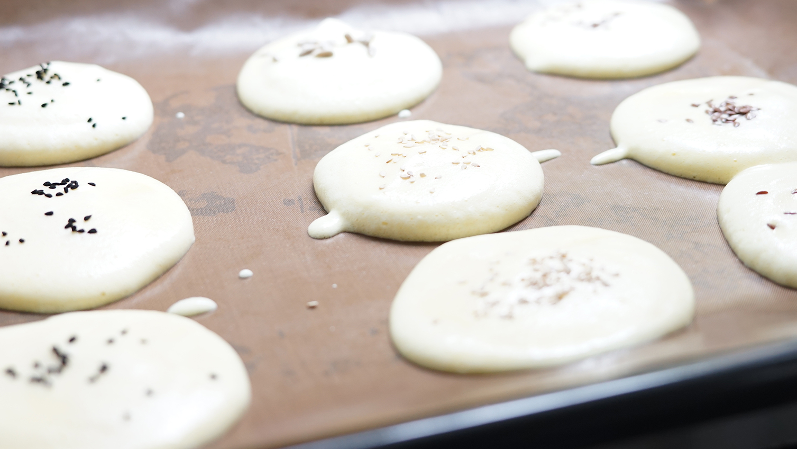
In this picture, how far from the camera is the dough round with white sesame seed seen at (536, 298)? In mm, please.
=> Around 293 mm
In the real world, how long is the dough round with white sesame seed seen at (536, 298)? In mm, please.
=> Around 93 mm
